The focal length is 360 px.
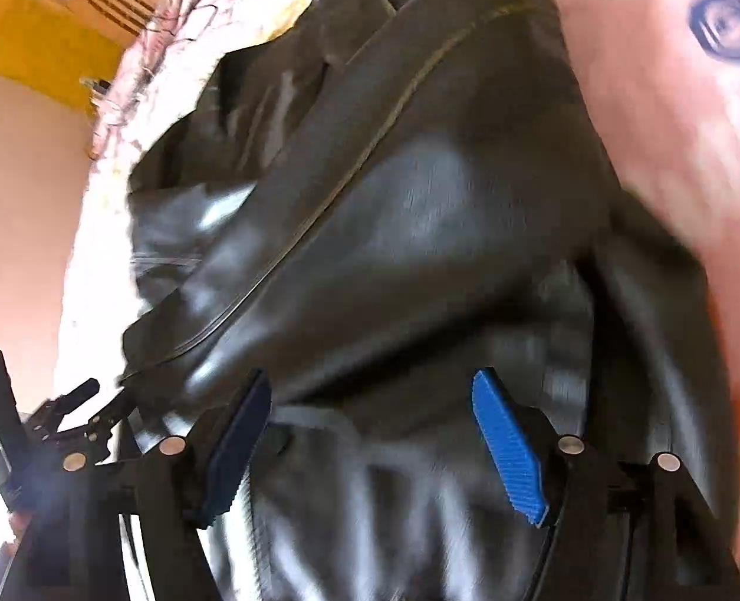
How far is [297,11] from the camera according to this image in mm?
388

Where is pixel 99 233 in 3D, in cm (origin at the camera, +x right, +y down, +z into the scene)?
(-61.8, -14.2, 64.5)

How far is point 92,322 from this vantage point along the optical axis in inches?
22.20

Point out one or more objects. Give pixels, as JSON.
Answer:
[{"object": "bedspread", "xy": [724, 180]}]

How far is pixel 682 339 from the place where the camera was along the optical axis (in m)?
0.11

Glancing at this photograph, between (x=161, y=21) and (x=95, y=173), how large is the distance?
512 millimetres

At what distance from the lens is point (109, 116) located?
0.81 meters

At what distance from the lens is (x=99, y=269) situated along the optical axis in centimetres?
58.8

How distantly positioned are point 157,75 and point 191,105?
0.45 m

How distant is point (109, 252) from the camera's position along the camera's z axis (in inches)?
22.29

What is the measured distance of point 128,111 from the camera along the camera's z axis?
0.79 m

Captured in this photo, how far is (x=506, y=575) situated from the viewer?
139mm

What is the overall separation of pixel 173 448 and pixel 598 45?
310 mm

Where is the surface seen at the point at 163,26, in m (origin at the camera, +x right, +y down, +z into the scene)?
(-0.596, -0.766, 0.679)

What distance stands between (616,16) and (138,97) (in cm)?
113.1
